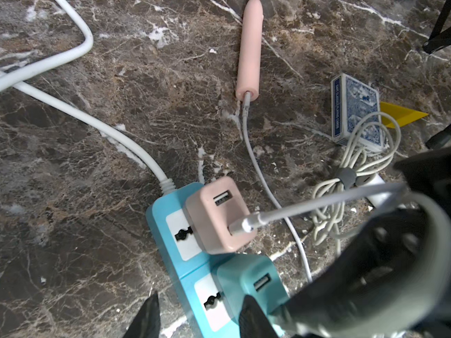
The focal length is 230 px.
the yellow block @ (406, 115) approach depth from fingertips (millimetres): 247
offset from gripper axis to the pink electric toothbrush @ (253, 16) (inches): right by 2.8 / up by 4.7
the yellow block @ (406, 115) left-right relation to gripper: right
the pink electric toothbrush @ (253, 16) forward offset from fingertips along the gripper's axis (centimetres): 27.1
